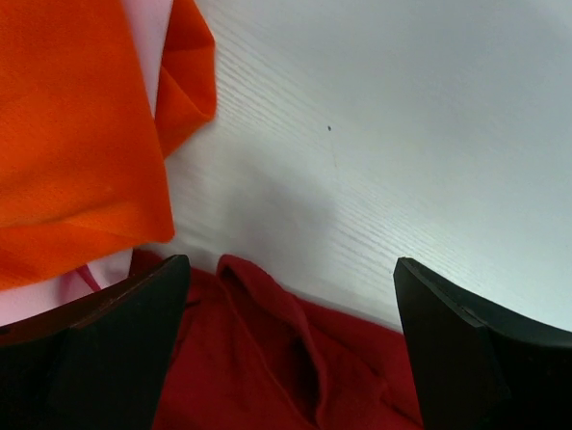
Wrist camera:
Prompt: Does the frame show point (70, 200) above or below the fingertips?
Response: above

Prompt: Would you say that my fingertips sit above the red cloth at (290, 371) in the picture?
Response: yes

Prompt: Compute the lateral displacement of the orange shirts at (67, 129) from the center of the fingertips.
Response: left by 5.9 centimetres

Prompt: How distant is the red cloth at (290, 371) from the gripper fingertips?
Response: 8.2 centimetres

